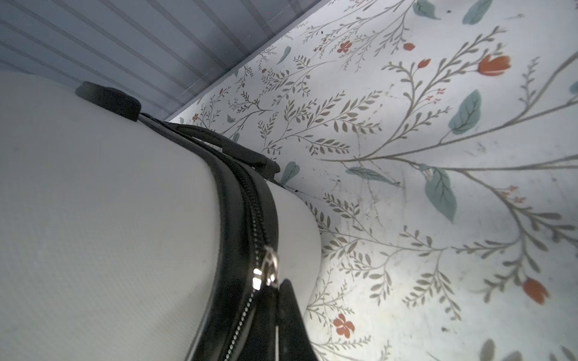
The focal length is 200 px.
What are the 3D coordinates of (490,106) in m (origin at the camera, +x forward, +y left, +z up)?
(0.134, -0.140, 0.043)

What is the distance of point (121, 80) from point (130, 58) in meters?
0.074

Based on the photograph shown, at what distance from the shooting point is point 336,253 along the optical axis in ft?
0.553

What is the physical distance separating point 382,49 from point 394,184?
12.5 centimetres

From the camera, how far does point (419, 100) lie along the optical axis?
161 millimetres

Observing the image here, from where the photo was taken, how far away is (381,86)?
184 millimetres

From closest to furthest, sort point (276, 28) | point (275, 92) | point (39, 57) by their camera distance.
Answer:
point (275, 92) < point (276, 28) < point (39, 57)

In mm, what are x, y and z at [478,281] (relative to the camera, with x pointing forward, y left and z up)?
(116, -115, -57)

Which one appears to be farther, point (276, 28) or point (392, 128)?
point (276, 28)

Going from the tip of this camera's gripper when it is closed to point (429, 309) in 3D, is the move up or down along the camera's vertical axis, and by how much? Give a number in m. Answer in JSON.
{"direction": "down", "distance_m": 0.027}

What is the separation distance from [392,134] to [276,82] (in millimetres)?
172

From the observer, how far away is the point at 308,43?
0.260 m

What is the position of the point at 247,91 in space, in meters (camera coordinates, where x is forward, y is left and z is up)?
(0.315, 0.048, 0.122)

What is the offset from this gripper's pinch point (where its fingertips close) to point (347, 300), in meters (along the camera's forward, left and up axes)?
(0.060, -0.054, -0.039)

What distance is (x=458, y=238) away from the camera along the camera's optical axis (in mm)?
126

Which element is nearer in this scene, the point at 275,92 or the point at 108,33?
the point at 275,92

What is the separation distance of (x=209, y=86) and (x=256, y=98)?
0.190 m

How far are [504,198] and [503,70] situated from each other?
0.267ft

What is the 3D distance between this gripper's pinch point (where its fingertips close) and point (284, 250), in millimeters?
21

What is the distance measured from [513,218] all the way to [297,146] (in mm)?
166

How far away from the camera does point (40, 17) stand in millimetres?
320

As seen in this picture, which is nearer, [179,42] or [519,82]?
[519,82]

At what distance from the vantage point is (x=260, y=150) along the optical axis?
26.1 cm

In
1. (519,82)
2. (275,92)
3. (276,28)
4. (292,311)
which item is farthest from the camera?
(276,28)

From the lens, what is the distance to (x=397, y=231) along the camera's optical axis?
0.147 m

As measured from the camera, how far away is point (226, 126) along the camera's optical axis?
1.070ft

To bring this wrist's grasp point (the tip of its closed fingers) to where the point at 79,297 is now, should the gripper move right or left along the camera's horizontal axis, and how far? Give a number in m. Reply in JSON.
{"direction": "left", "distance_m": 0.049}
